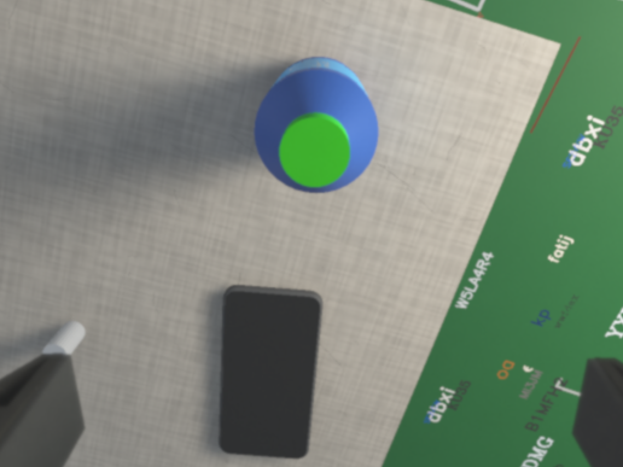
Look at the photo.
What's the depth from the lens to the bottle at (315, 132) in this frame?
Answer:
Around 234 millimetres
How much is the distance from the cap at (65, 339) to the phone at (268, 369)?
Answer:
Around 147 millimetres
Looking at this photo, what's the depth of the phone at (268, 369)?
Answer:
Around 427 millimetres
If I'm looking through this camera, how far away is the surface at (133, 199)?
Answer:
Around 389 millimetres
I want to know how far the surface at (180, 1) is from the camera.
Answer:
Around 342 millimetres
